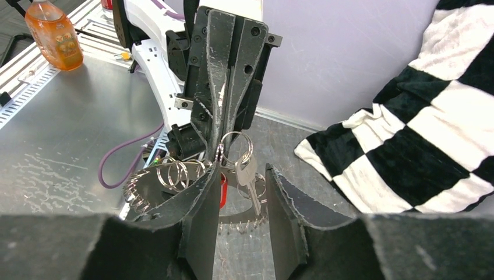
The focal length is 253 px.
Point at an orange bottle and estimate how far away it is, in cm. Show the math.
Location: (54, 35)
Edge pixels: (36, 43), (72, 25)
Apparent size = √((72 − 36)² + (43 − 25)²) = 40 px
True size ≈ 10.8 cm
Depth = focal length × true size / apparent size = 253 × 10.8 / 40 = 68.3 cm
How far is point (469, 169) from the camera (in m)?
0.523
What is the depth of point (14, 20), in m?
1.772
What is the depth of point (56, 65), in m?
0.701
